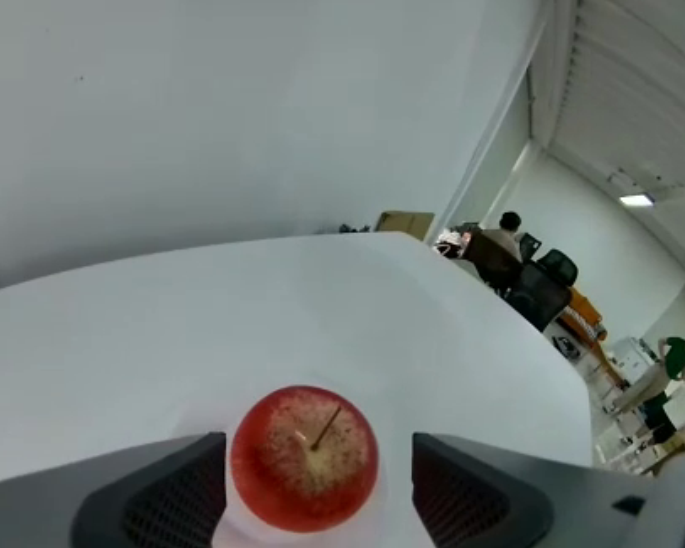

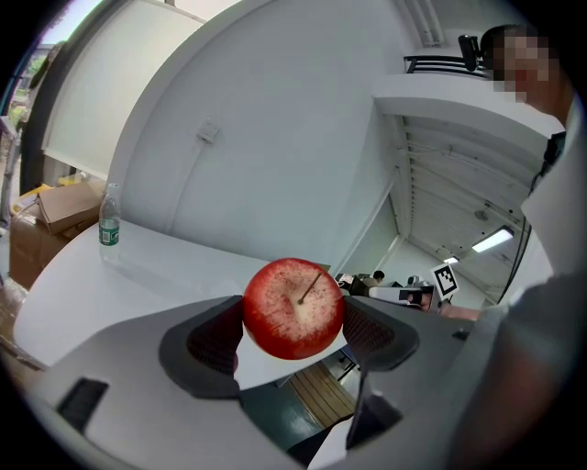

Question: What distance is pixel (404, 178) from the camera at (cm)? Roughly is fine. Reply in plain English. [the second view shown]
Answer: Measured from the camera, pixel (404, 178) is 168 centimeters away.

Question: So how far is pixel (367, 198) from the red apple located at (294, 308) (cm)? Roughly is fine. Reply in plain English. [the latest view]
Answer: A straight line from pixel (367, 198) to the red apple located at (294, 308) would be 168 centimeters long.

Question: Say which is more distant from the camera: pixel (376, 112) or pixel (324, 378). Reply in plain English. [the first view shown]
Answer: In terms of distance to the camera, between pixel (376, 112) and pixel (324, 378) the larger belongs to pixel (376, 112).

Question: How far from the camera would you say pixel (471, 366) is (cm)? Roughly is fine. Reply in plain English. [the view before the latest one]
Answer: Pixel (471, 366) lies at roughly 32 centimeters from the camera.

